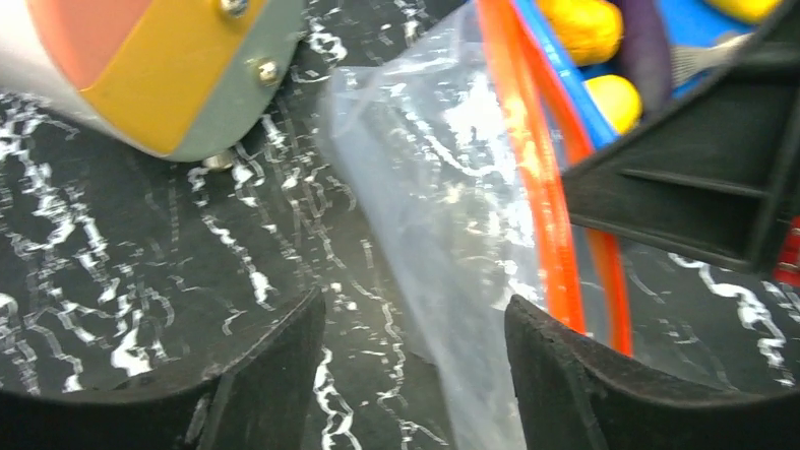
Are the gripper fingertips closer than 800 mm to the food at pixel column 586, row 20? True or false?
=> True
